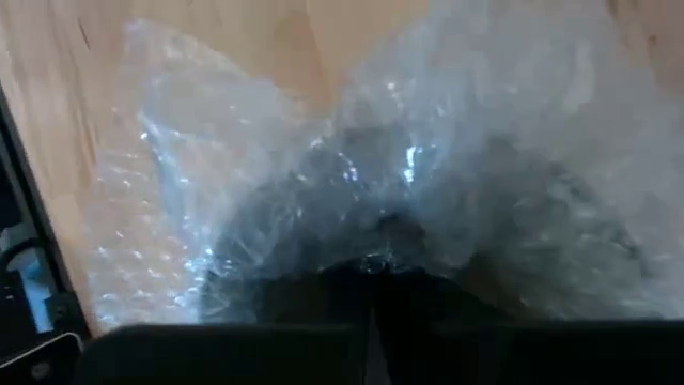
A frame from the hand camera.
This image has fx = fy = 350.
Input: Which is more close to camera, the spot at pixel (x=34, y=256) or the spot at pixel (x=361, y=298)?
Output: the spot at pixel (x=361, y=298)
Input: Estimate depth: the spot at pixel (x=532, y=91).
Output: 138 mm
Input: How long would a straight line from the spot at pixel (x=37, y=322) to the spot at pixel (x=164, y=216) be?
Output: 92 mm
Input: between the spot at pixel (x=98, y=247) and the spot at pixel (x=182, y=62) which is further from camera
Output: the spot at pixel (x=98, y=247)
Input: Report the depth value at the spot at pixel (x=37, y=322).
Output: 186 mm
